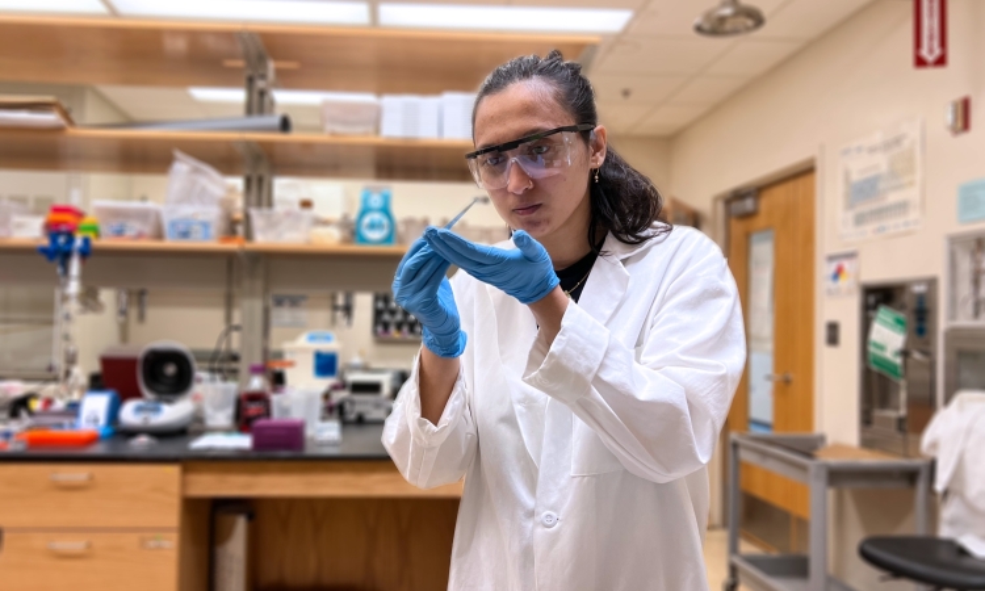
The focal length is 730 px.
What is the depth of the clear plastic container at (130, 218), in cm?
255.1
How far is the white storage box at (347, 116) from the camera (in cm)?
253.7
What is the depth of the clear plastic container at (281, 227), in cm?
256.7
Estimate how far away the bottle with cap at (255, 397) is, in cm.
240.6
